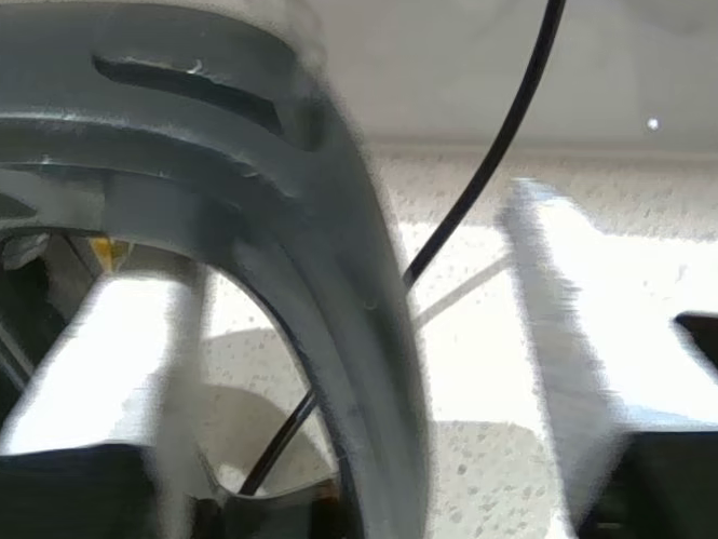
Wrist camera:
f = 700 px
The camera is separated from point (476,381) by 33 centimeters.
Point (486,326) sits 35 centimeters from the camera.
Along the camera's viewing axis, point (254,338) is 35 centimeters out.
